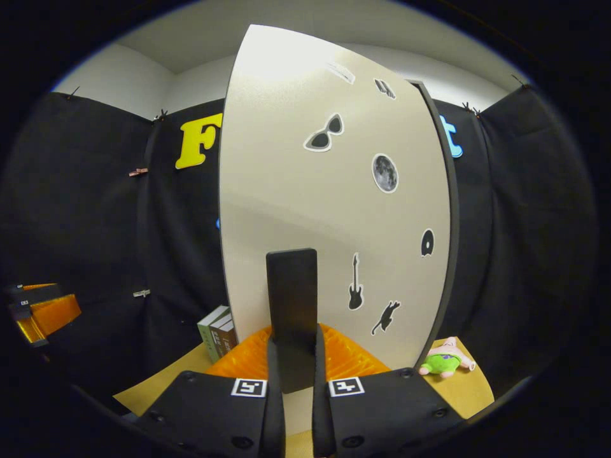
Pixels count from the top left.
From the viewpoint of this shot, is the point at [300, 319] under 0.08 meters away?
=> No.
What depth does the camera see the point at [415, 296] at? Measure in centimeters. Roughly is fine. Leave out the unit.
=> 26
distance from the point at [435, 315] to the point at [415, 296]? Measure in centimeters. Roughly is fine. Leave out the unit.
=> 13
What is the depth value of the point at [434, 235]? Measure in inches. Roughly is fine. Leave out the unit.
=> 11
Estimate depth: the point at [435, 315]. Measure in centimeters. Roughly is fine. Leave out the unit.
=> 31
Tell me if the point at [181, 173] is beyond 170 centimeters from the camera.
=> No.
